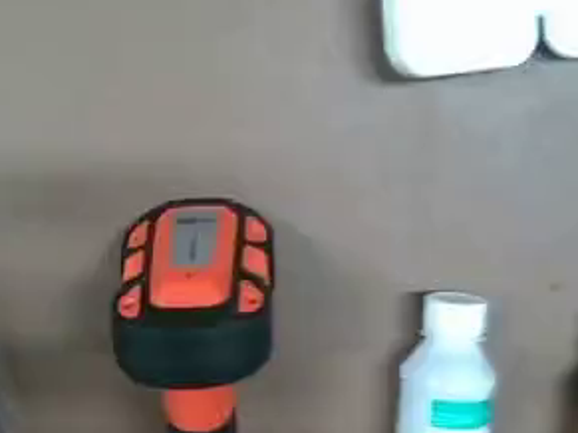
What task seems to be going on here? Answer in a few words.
Handling objects on a flat surface

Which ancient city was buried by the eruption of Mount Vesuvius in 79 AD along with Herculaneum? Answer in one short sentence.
Pompeii was buried by the eruption.

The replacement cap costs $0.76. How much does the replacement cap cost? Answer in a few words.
$0.76

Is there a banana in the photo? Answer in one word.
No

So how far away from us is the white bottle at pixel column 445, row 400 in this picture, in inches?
14.4 in.

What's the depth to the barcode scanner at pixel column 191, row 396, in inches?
12.5 in.

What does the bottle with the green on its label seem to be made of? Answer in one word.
Plastic

